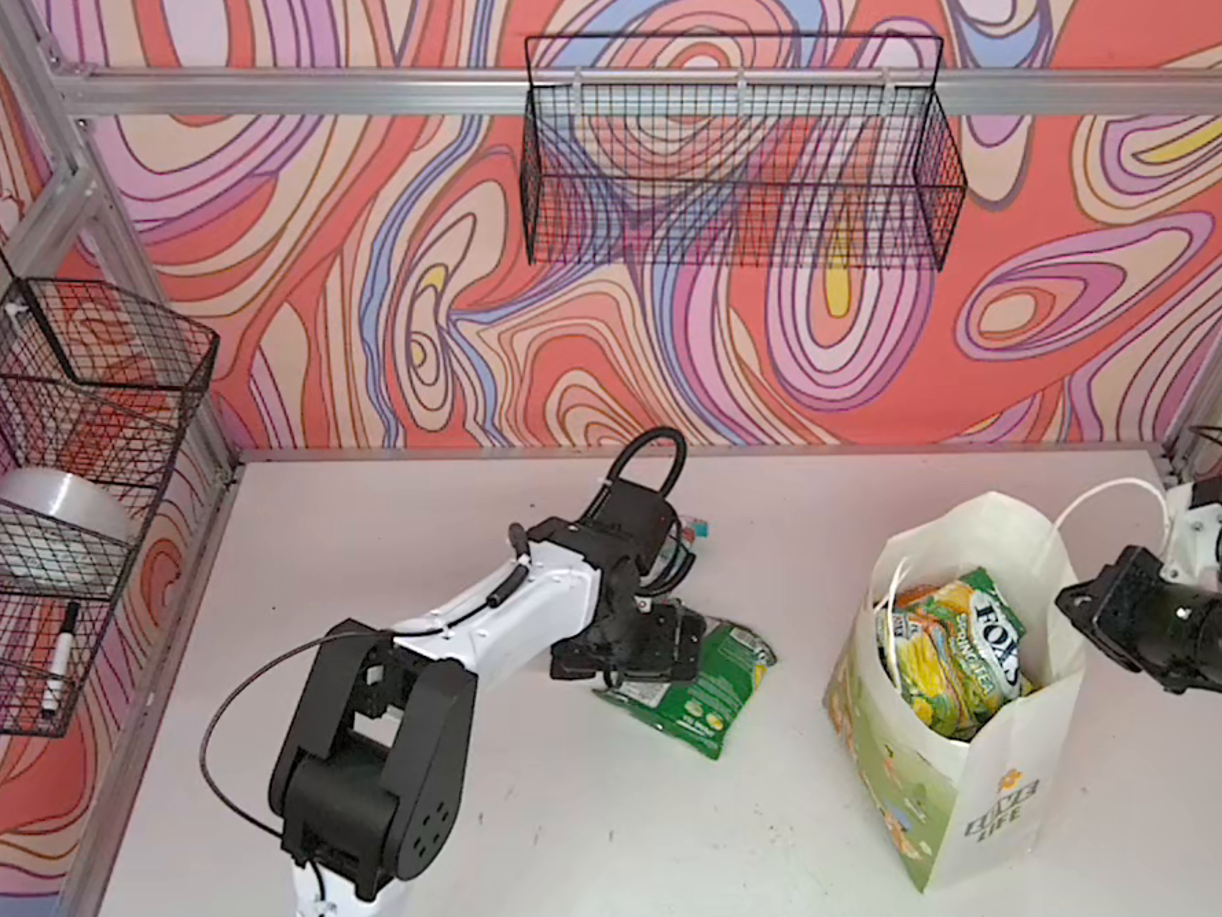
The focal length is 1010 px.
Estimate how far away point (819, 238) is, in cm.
107.2
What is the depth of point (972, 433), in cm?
127.5
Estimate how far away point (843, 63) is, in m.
0.939
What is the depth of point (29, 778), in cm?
89.6
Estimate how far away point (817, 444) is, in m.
1.288
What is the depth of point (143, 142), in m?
0.966
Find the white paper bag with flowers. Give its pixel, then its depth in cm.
(951, 809), 76.5 cm
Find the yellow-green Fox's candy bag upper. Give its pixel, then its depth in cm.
(954, 646), 82.9 cm
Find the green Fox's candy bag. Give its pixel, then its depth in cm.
(701, 710), 97.3 cm
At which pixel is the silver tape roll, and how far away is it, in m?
(66, 502), 0.748 m
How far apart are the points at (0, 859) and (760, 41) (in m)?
0.981
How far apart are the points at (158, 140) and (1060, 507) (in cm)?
89.1
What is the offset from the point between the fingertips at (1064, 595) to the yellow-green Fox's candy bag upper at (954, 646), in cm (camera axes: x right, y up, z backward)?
-7.5, -4.4, -3.9
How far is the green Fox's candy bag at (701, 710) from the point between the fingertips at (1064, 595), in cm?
35.3
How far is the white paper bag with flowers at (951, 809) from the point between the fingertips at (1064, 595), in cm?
18.9
